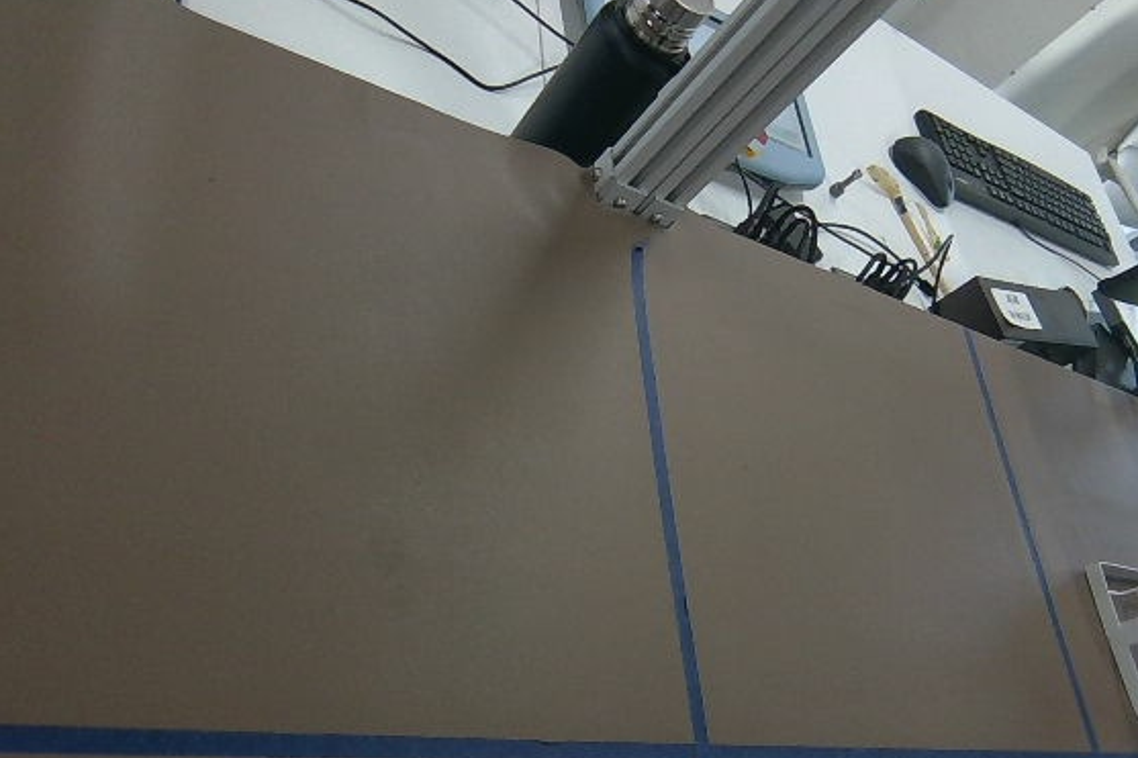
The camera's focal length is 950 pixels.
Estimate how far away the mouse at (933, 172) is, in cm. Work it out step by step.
Physical size: about 9.6 cm
Edge pixels: (900, 139), (952, 191)
Apparent size = sqrt((952 - 900)^2 + (191 - 139)^2) = 74 px
Depth = focal length * physical size / apparent size = 950 * 9.6 / 74 = 123.2 cm
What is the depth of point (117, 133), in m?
0.471
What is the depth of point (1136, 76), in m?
2.341
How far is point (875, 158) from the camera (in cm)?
119.8
